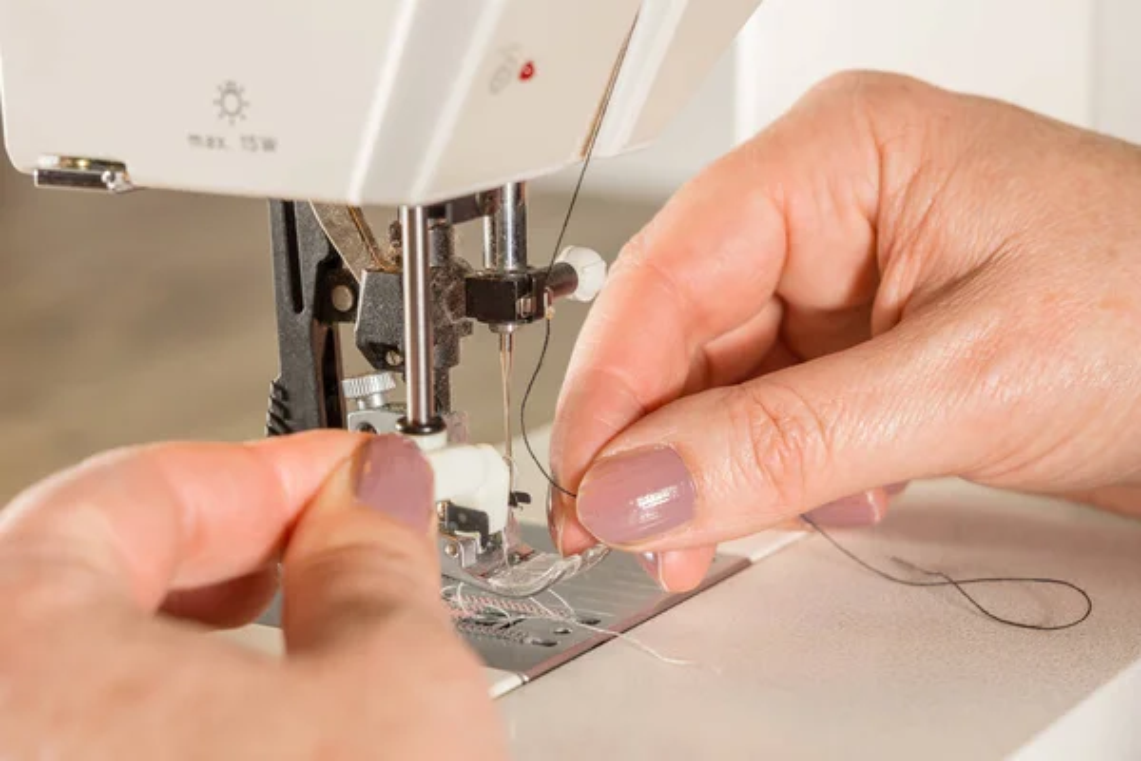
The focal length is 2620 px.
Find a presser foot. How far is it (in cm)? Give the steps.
Pixel: (510, 562)
Endpoints: (440, 558), (598, 564)
Size in the image = sqrt((598 - 440)^2 + (564 - 558)^2) = 158 px
Actual size: about 3.1 cm
Depth = focal length * actual size / size in the image = 2620 * 3.1 / 158 = 51.4 cm
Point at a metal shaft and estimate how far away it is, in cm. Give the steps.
Pixel: (417, 320)
Endpoints: (413, 206), (423, 430)
Size in the image = sqrt((423 - 413)^2 + (430 - 206)^2) = 224 px
Actual size: about 4.0 cm
Depth = focal length * actual size / size in the image = 2620 * 4.0 / 224 = 46.8 cm
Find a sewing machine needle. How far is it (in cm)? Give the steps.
Pixel: (508, 398)
Endpoints: (506, 333), (512, 489)
Size in the image = sqrt((512 - 506)^2 + (489 - 333)^2) = 156 px
Actual size: about 3.0 cm
Depth = focal length * actual size / size in the image = 2620 * 3.0 / 156 = 50.4 cm
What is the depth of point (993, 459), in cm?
55.2
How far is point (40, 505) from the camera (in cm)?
38.6
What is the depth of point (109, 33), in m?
0.43
